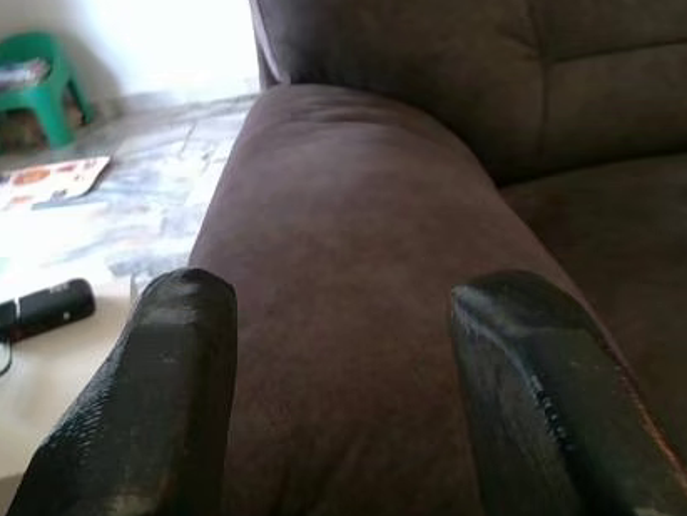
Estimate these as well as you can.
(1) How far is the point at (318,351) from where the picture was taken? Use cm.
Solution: 30.6 centimeters
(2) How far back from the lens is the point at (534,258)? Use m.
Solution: 0.434 meters
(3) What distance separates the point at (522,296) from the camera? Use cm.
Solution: 8.7 centimeters
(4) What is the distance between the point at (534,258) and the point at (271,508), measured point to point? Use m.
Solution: 0.236 meters
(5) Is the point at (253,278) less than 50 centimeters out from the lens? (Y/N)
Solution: Y
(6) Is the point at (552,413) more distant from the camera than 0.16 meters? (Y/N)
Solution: N
